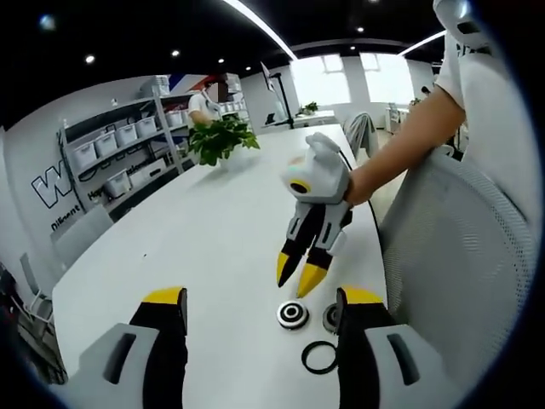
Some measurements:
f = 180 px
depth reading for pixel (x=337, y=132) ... 1235 millimetres
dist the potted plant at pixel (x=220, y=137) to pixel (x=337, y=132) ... 909 millimetres
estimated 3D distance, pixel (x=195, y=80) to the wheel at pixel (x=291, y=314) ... 4445 millimetres
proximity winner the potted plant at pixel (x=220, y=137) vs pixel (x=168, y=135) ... the potted plant at pixel (x=220, y=137)
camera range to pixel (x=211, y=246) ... 413 millimetres
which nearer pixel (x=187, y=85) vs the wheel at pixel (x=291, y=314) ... the wheel at pixel (x=291, y=314)
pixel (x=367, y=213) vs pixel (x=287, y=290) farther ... pixel (x=367, y=213)
